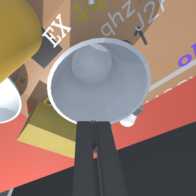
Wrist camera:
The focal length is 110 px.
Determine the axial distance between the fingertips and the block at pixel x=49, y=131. 35 millimetres.
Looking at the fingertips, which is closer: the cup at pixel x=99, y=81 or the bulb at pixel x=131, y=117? The cup.
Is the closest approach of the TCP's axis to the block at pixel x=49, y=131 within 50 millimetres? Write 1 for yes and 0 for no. 0
